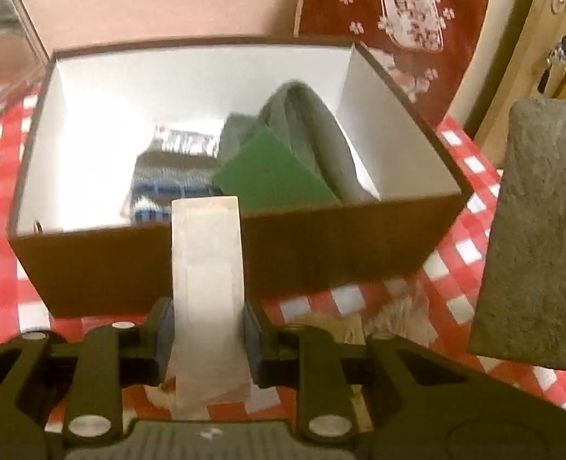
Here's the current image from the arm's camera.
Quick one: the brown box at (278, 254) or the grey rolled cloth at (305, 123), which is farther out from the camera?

The grey rolled cloth

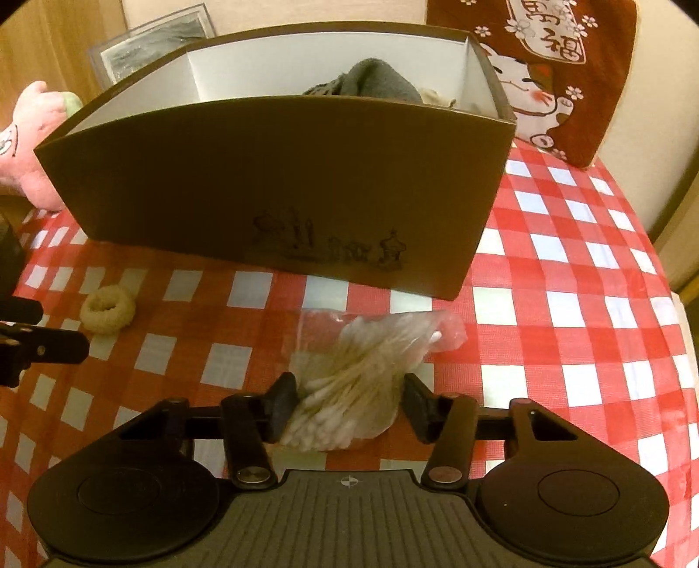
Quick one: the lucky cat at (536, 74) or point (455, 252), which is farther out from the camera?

The lucky cat at (536, 74)

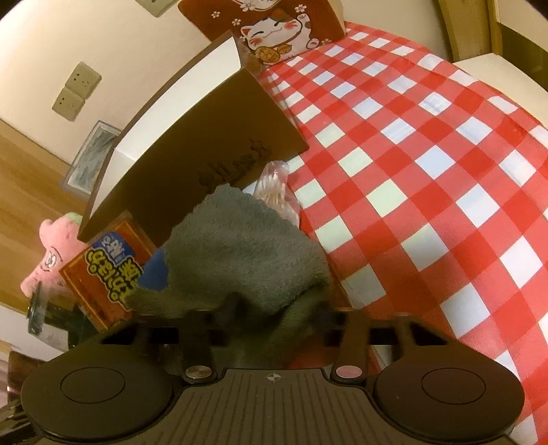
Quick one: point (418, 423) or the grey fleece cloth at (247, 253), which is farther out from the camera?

The grey fleece cloth at (247, 253)

